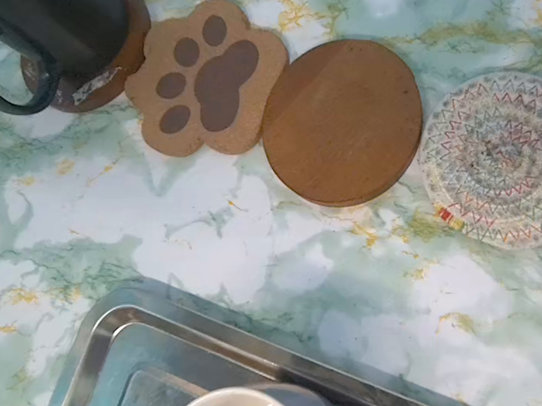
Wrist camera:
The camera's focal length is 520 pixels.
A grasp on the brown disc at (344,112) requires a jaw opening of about 11 centimetres.
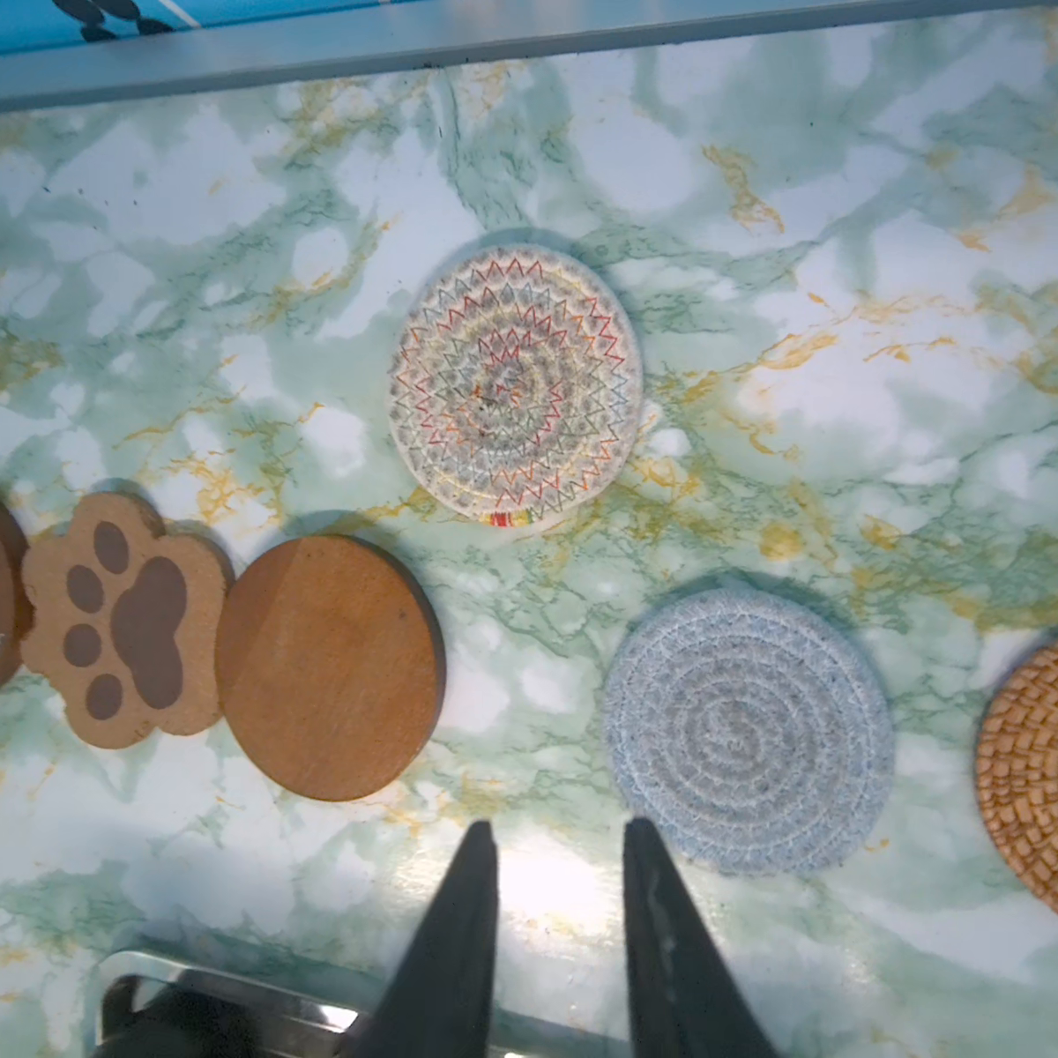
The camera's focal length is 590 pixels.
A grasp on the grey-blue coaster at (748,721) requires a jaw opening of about 10 centimetres.
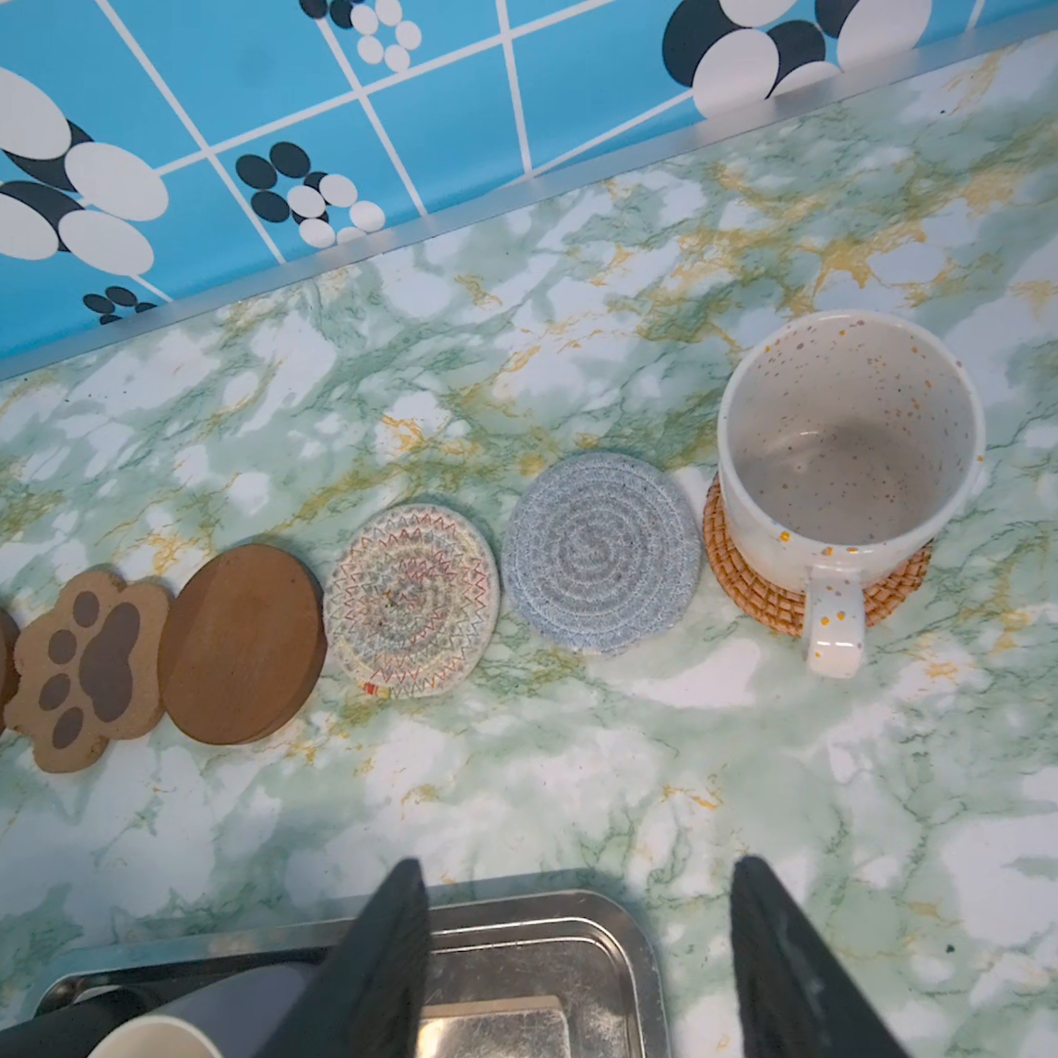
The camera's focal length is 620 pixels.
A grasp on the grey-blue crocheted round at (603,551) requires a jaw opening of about 11 centimetres.
